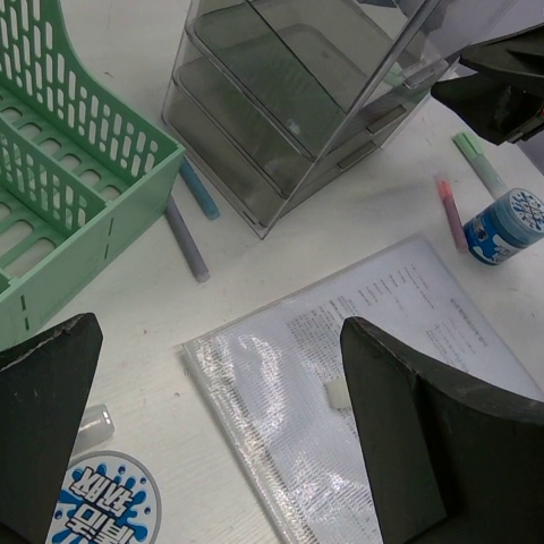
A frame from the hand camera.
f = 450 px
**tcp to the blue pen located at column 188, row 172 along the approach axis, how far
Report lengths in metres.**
0.271 m.

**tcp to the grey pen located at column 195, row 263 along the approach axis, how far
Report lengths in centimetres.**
17.6 cm.

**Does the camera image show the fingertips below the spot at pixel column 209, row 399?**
No.

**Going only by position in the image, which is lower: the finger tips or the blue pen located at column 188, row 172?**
The finger tips.

